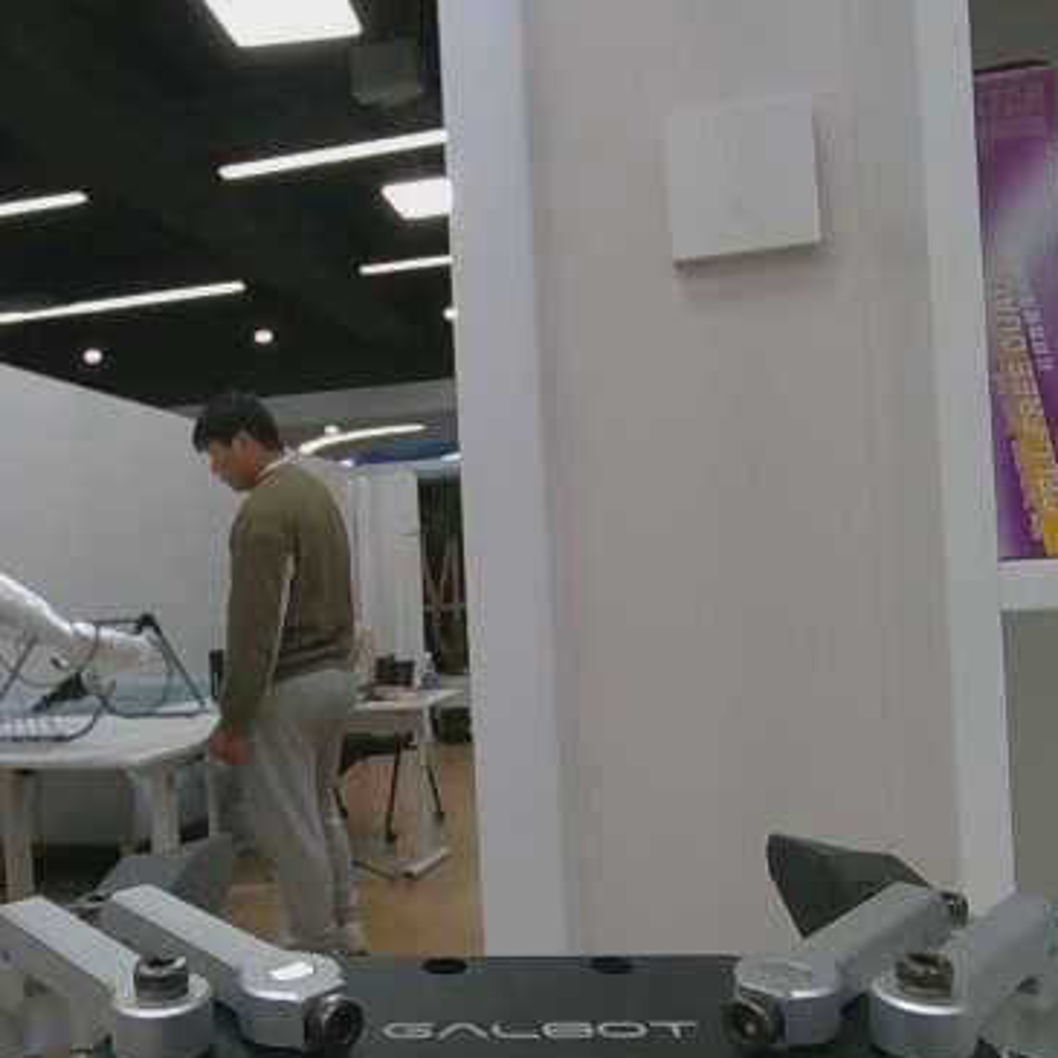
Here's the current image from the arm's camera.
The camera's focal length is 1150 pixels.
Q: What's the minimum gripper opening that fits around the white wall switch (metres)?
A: approximately 0.084 m
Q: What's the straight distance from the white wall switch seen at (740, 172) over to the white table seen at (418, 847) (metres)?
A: approximately 4.404 m
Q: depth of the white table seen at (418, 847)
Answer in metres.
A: approximately 4.864 m
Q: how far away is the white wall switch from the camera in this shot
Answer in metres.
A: approximately 0.675 m
